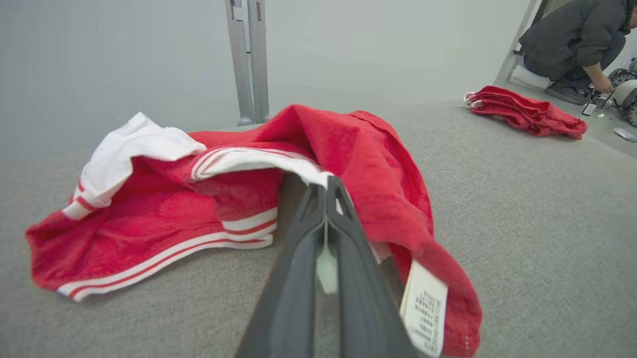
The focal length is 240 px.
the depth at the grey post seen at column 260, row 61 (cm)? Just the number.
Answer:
58
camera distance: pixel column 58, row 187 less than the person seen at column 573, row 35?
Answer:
Yep.
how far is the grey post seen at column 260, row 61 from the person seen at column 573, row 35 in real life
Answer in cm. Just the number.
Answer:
232
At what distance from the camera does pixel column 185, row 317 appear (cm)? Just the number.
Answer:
14
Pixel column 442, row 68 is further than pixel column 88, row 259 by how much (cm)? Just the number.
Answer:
68
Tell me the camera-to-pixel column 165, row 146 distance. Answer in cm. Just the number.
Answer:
21
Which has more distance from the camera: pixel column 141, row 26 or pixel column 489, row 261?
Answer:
pixel column 141, row 26
